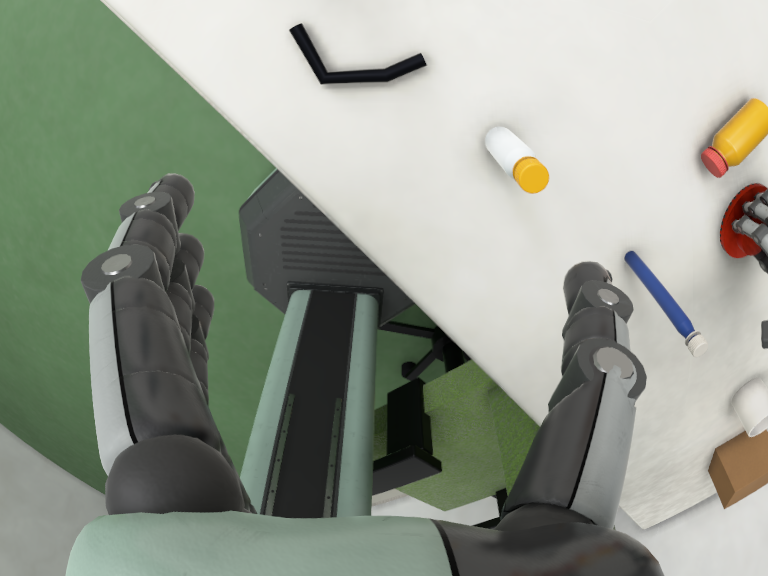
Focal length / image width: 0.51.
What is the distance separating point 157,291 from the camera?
0.07 meters

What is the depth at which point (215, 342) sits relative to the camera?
1.50 meters

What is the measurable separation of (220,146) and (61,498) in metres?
3.90

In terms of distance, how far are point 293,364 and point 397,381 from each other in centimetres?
89.7

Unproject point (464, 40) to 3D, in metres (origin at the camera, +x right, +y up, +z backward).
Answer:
(0.064, 0.197, -0.266)

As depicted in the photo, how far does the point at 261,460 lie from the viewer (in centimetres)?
60.3

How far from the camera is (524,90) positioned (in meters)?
0.29

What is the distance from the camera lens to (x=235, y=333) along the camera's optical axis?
1471mm

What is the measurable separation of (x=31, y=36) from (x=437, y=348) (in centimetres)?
181.1

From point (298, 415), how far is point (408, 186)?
0.51 m

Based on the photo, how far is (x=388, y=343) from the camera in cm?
148.6

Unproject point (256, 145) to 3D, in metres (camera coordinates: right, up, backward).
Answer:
(-0.123, 0.138, -0.350)

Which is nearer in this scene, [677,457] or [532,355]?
[532,355]

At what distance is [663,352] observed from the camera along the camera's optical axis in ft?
1.56

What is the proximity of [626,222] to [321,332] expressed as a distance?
0.67 metres

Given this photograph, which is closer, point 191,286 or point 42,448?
point 191,286

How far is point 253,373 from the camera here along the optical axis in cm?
161.1

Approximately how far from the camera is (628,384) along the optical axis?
81 mm

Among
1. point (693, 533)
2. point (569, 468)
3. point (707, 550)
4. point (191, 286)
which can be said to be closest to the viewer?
point (569, 468)

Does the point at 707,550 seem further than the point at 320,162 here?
Yes

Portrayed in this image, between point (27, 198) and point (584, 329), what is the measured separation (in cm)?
181.8

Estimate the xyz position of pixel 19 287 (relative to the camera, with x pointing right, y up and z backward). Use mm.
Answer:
(-1800, 2, -1355)

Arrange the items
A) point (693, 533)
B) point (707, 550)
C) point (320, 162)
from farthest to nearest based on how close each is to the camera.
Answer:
point (693, 533) > point (707, 550) > point (320, 162)
